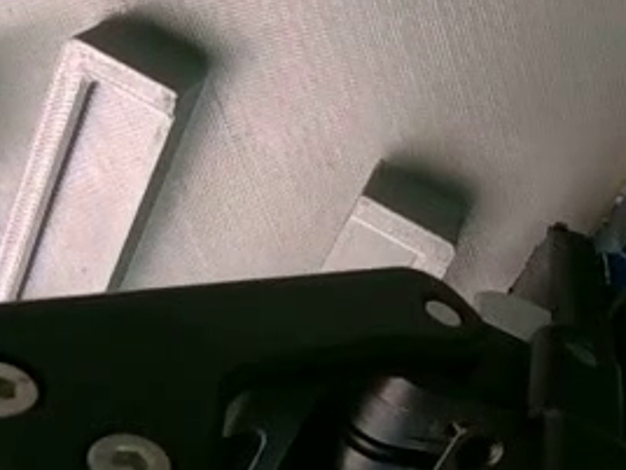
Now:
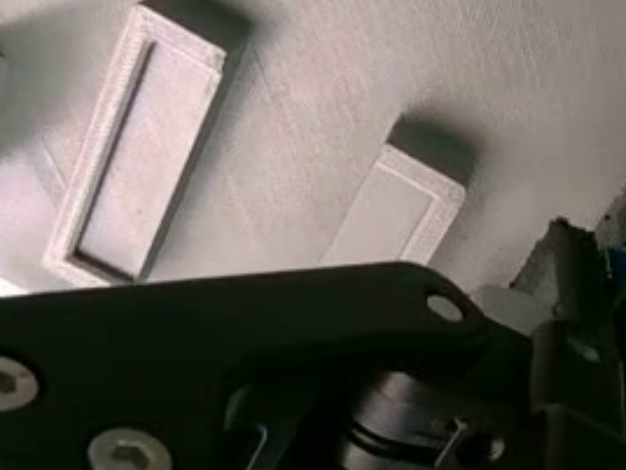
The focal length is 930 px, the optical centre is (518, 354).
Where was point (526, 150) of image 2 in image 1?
[523, 200]
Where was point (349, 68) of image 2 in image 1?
[320, 109]
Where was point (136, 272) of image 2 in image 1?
hidden
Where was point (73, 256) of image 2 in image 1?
hidden
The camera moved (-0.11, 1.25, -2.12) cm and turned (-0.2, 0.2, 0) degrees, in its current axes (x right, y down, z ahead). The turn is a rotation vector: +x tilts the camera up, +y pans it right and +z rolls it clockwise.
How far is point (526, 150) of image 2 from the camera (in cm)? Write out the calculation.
Same point in image 1: (523, 200)
Lens distortion: small
With the camera's turn undone = (523, 200) rotated by (0.2, -0.2, 0) degrees = (520, 197)
Disparity in y = 197 - 150 = 47 px
Pixels from centre = 197 - 354 = -157 px
Depth = (focal length × move down - pixels from centre × move ahead) / disparity = (930 × 1.25 - (-157) × (-2.12)) / 47 = (1162.5 - 332.84) / 47 = 829.66 / 47 = 17.7 cm
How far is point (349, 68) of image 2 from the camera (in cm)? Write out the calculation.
Same point in image 1: (320, 109)
Lens distortion: small
With the camera's turn undone = (320, 109) rotated by (0.2, -0.2, 0) degrees = (316, 105)
Disparity in y = 105 - 68 = 37 px
Pixels from centre = 105 - 354 = -249 px
Depth = (focal length × move down - pixels from centre × move ahead) / disparity = (930 × 1.25 - (-249) × (-2.12)) / 37 = (1162.5 - 527.88) / 37 = 634.62 / 37 = 17.2 cm
